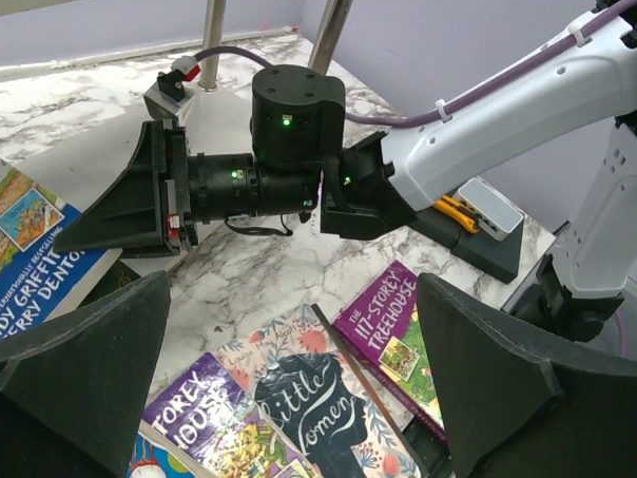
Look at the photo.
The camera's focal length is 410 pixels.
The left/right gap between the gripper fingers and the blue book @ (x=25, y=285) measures 0.201 meters to the left.
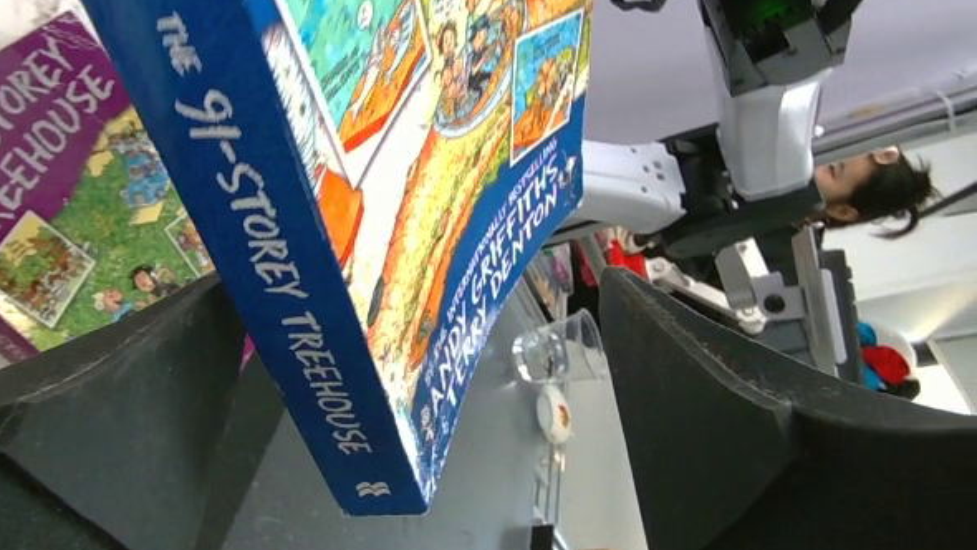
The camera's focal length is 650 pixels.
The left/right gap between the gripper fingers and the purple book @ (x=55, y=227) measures 0.175 meters to the left.
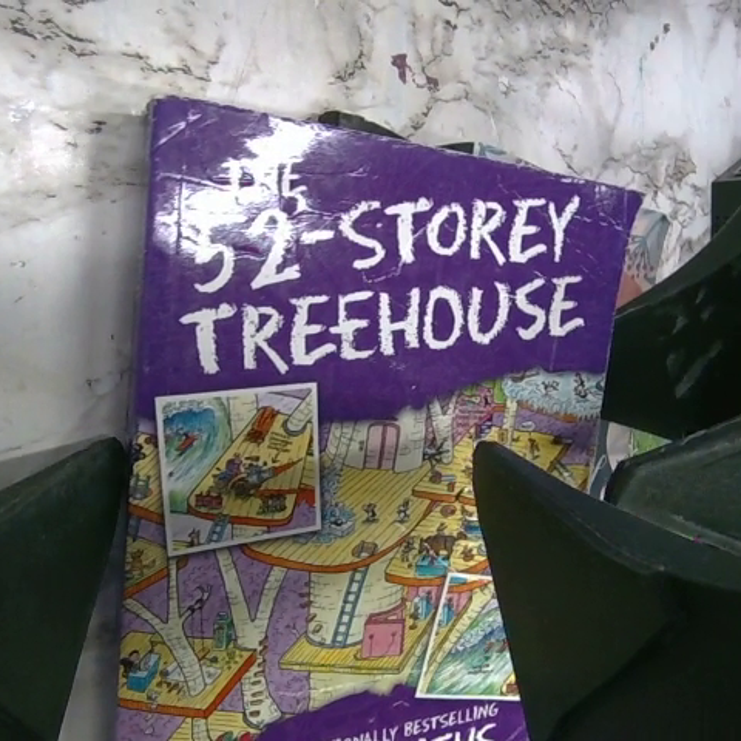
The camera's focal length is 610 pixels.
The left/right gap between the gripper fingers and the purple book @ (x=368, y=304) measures 0.018 meters to the right.
